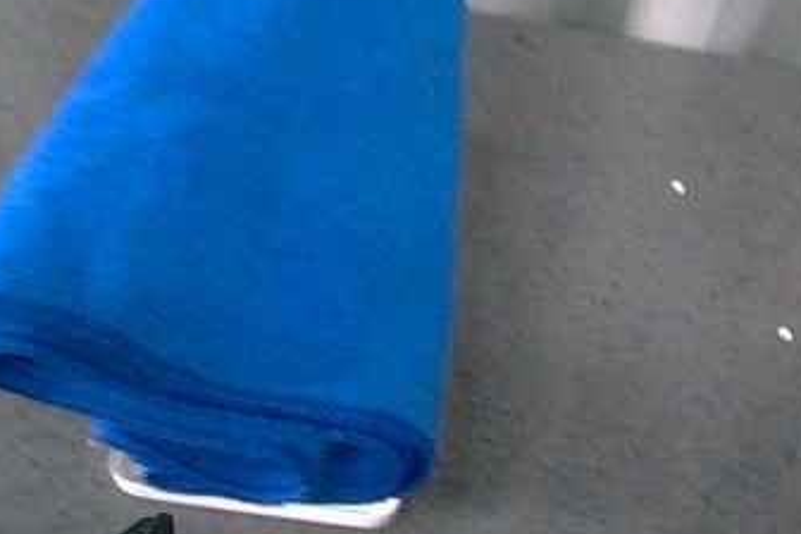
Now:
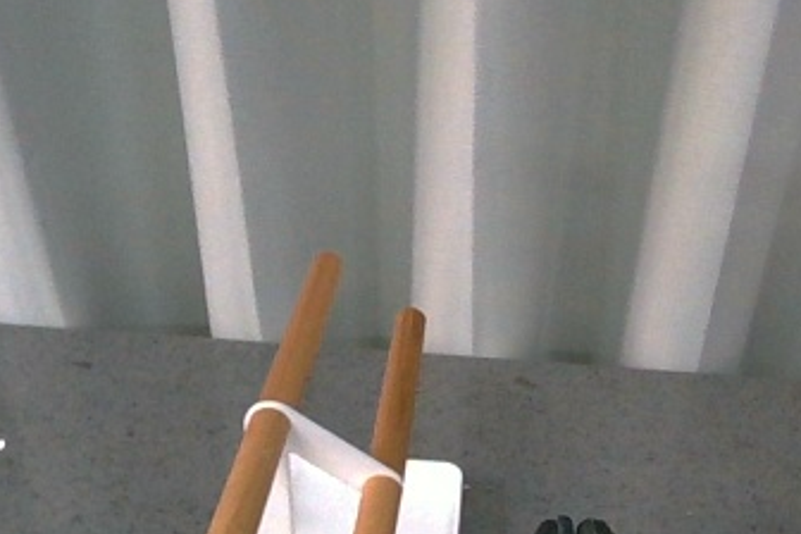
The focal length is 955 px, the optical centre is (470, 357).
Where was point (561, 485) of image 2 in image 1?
[551, 147]
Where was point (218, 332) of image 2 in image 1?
out of view
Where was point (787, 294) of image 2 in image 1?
out of view
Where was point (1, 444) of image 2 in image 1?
out of view
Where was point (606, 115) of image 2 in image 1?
out of view
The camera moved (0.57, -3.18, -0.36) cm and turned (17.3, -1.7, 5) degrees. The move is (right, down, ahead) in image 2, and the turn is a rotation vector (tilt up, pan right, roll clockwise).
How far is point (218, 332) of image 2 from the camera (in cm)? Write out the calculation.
In image 1: out of view, so can't triangulate
Estimated depth ≈ 66.4 cm
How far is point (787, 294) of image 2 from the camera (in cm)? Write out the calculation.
In image 1: out of view, so can't triangulate
Estimated depth ≈ 63.6 cm
